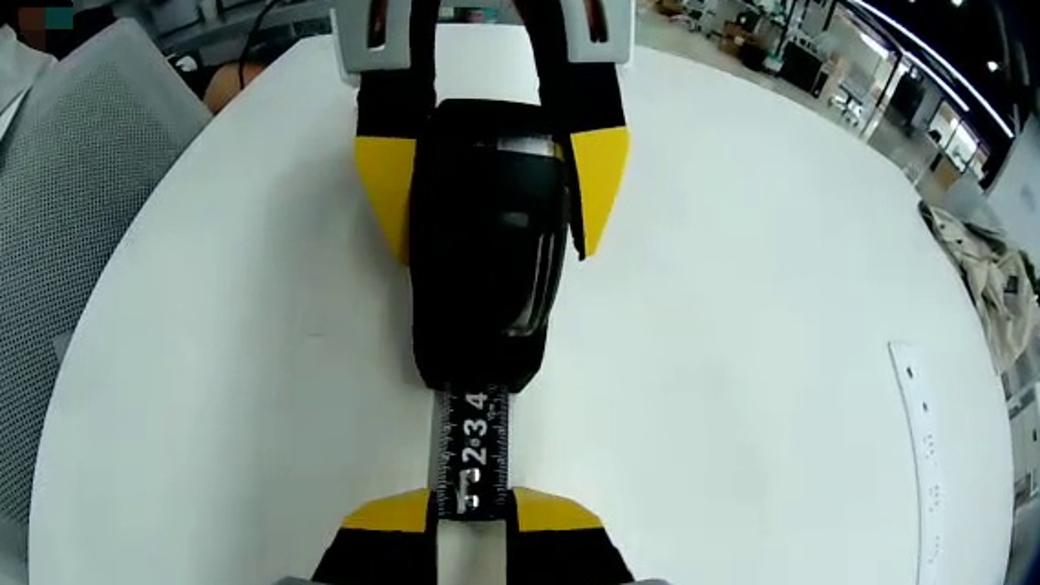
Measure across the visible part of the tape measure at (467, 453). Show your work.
Physical span ≈ 2.2 cm
Edge pixels: (439, 453), (507, 453)
Span in pixels = 507 − 439 = 68 px
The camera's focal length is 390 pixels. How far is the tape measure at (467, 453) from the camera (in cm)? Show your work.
Distance = focal length × physical span ÷ span in pixels = 390 × 2.2 ÷ 68 = 12.6 cm
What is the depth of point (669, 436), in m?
0.139
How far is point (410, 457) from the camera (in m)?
0.134
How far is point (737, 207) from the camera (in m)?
0.220
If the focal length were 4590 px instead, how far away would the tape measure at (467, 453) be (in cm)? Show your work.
Distance = focal length × physical span ÷ span in pixels = 4590 × 2.2 ÷ 68 = 148.5 cm
